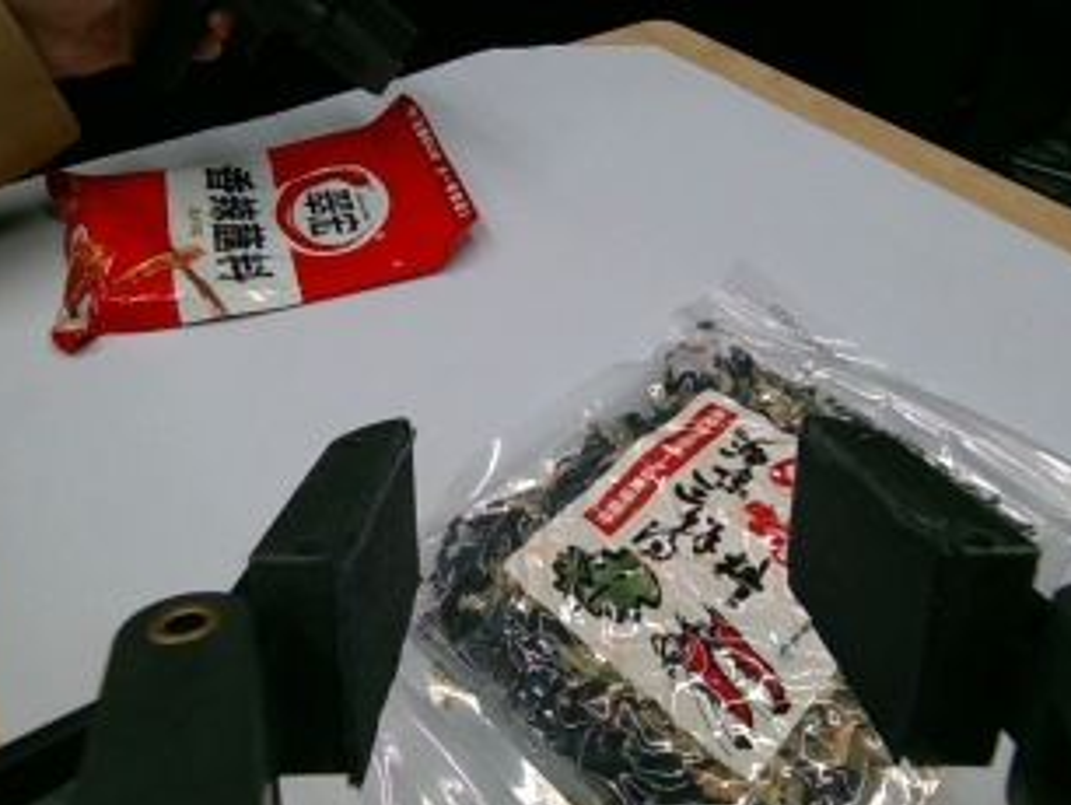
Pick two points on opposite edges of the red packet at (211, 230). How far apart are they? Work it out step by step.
Physical span: about 20.4 cm
Endpoints: (69, 262), (455, 178)
Span in the image = sqrt((455 - 69)^2 + (262 - 178)^2) = 395 px
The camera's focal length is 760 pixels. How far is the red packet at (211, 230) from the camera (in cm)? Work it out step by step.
Distance = focal length * physical span / span in the image = 760 * 20.4 / 395 = 39.3 cm
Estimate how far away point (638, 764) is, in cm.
21.3
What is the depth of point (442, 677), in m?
0.236
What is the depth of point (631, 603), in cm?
24.3
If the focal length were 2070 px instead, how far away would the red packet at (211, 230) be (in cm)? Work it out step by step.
Distance = focal length * physical span / span in the image = 2070 * 20.4 / 395 = 106.9 cm
